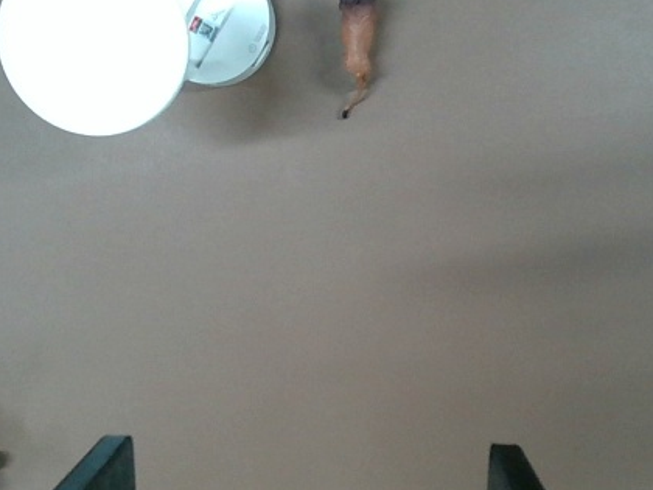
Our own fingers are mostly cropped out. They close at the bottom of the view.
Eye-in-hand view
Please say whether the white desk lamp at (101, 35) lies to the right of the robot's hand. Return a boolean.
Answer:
false
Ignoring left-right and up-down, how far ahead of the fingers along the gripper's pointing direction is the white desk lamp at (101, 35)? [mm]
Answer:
Around 230 mm to go.
